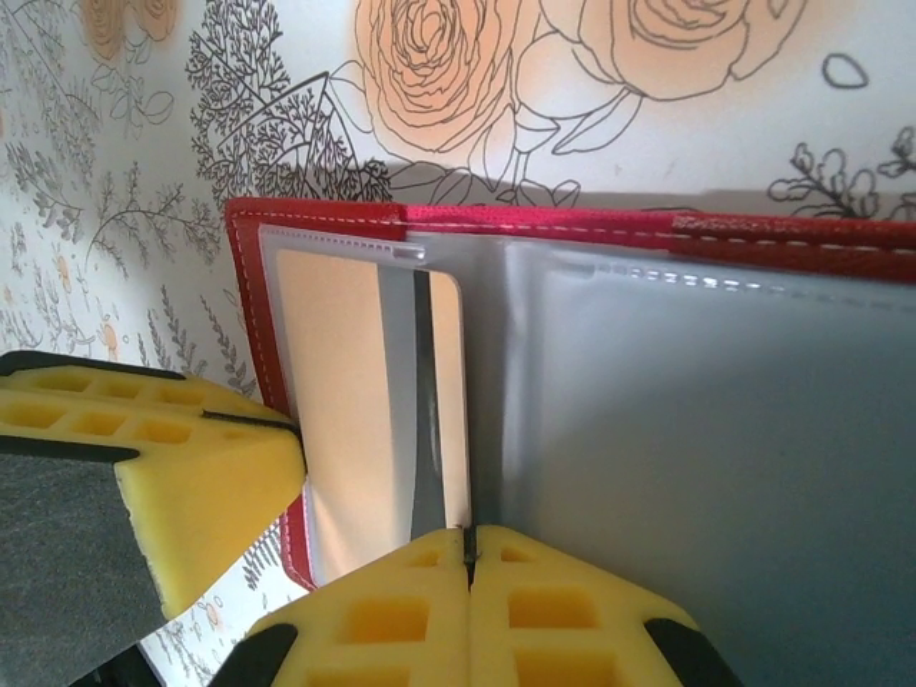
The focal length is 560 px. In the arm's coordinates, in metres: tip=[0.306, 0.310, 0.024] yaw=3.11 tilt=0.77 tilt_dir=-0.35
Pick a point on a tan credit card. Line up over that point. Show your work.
Tan credit card: pixel (337, 417)
Spot straight below the gripper: (499, 536)
Gap right in the image ≈ -0.040 m
Gap up in the image ≈ 0.014 m
Image right, in the arm's axes = (cos(yaw), sin(yaw)) = (cos(3.11), sin(3.11)) = (-1.000, 0.032)
Image up, in the arm's axes = (-sin(yaw), cos(yaw)) = (-0.032, -1.000)
Move = gap right · image right + gap up · image up = -0.040 · (-1.000, 0.032) + 0.014 · (-0.032, -1.000) = (0.040, -0.015) m
New position = tip + move = (0.306, 0.310) + (0.040, -0.015) = (0.346, 0.295) m
Length of the move = √(0.040² + (-0.015)²) = 0.043 m
Lined up to begin with (within 0.02 m)? 0.043 ≥ 0.02, so no
